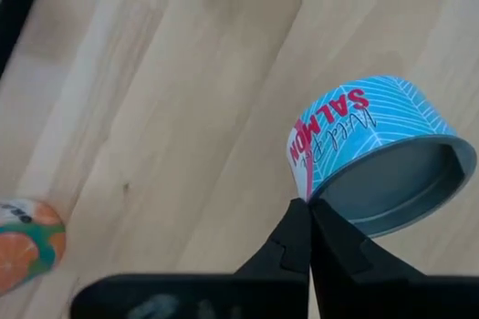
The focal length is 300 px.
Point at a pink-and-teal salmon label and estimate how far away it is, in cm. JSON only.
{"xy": [375, 112], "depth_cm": 9.5}
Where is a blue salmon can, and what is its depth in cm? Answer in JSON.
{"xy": [381, 179], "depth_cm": 12.1}
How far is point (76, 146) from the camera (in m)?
0.22
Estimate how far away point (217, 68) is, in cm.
21.0
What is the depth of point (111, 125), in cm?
21.7
